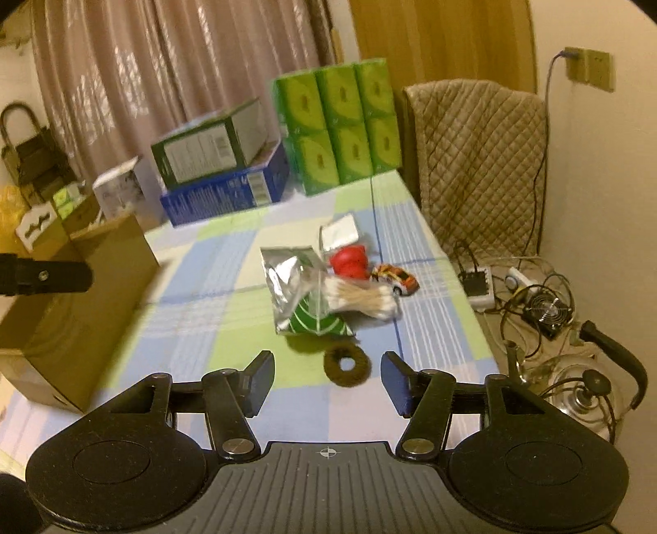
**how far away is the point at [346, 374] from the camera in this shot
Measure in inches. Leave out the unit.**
11.3

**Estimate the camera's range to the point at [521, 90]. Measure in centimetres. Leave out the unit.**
59.1

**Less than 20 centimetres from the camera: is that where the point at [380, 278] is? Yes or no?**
no

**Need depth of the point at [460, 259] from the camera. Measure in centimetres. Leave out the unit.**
81.3

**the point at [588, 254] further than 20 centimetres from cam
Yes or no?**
yes

